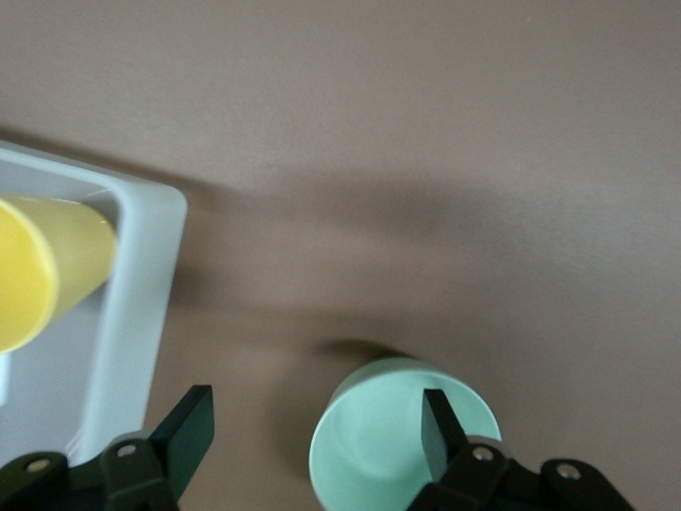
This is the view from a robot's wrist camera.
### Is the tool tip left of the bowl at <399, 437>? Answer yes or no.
yes

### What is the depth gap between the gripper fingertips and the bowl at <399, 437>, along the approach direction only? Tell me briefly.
Looks like 126mm.

